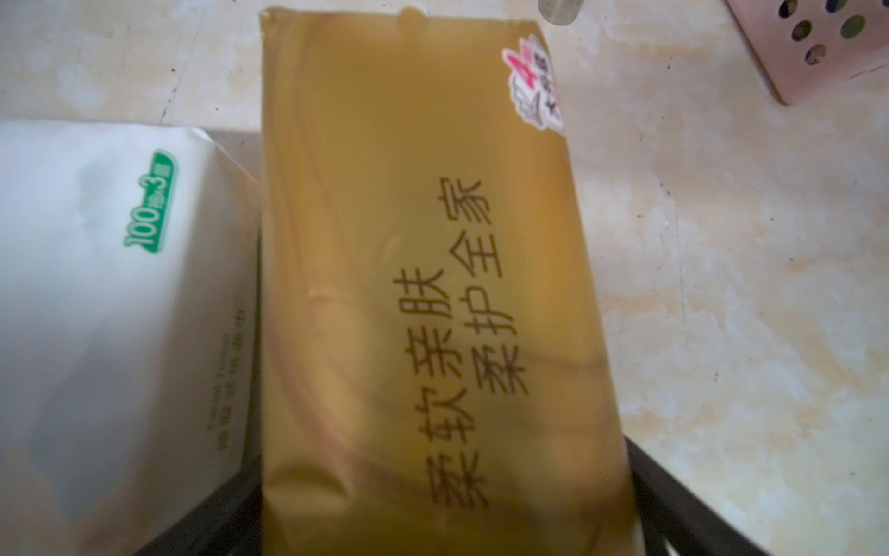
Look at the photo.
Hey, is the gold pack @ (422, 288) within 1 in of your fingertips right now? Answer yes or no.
No.
